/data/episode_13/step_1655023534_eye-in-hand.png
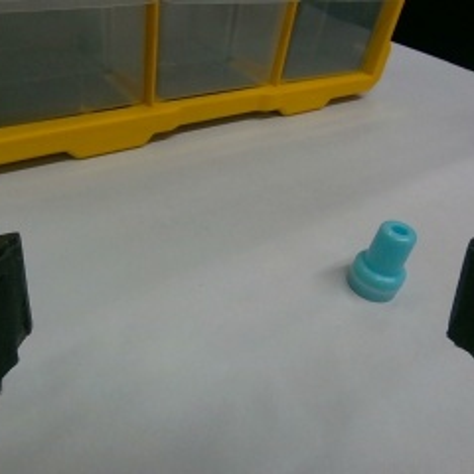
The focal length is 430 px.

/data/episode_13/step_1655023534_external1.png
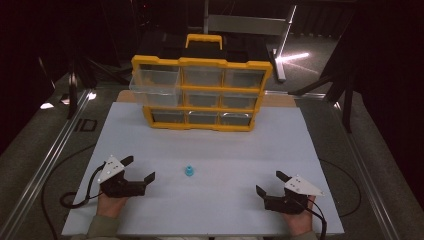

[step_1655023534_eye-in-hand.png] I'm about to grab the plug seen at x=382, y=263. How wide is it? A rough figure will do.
2 cm
